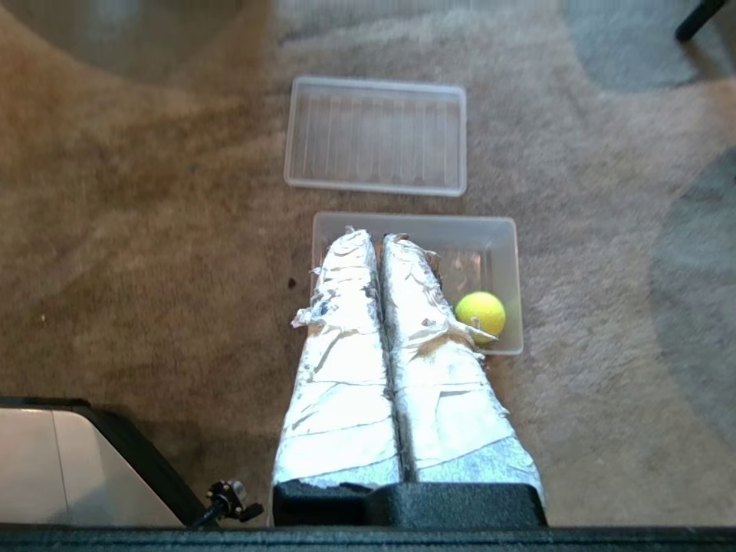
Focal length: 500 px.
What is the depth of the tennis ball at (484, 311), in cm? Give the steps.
Actual size ≈ 6.1 cm
Edges: (459, 301), (505, 320)
Size in pixels = √((505 - 459)² + (320 - 301)²) = 50 px
Depth = focal length × actual size / size in pixels = 500 × 6.1 / 50 = 61.0 cm
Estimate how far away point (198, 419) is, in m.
0.665
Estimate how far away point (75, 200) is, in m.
0.740
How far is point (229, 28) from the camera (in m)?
0.815
